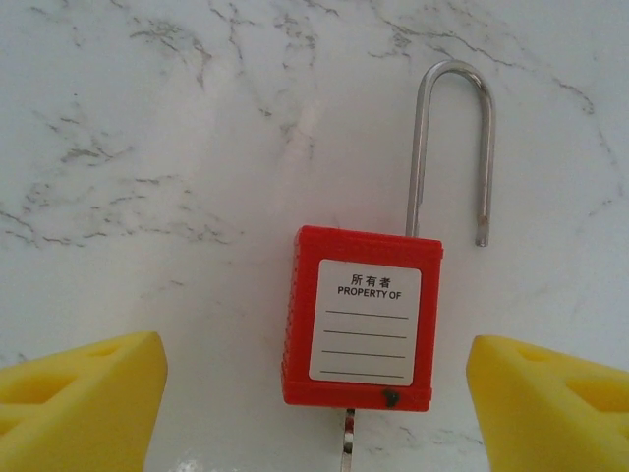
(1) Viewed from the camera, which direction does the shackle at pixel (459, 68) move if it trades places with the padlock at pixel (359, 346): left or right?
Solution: Left.
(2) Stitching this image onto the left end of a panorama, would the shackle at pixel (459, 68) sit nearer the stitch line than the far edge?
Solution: Yes.
